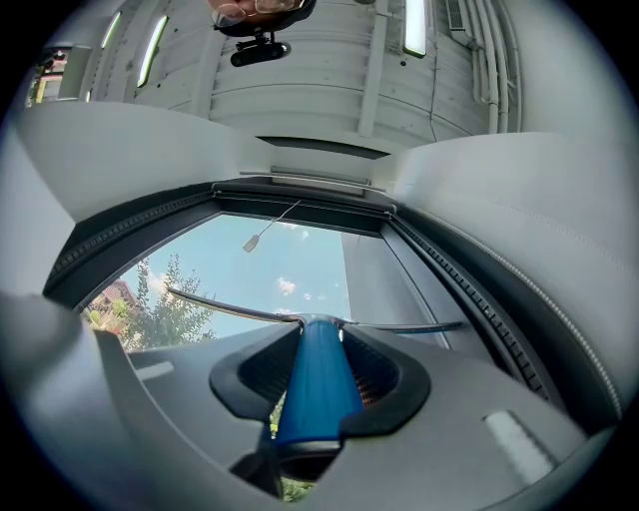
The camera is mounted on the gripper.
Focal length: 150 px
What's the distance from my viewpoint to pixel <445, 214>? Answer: It's 31.2 cm away.
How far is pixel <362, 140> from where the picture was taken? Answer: Close to 102.9 cm.
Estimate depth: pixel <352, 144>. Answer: Pixel <352, 144> sits about 105.2 cm away.
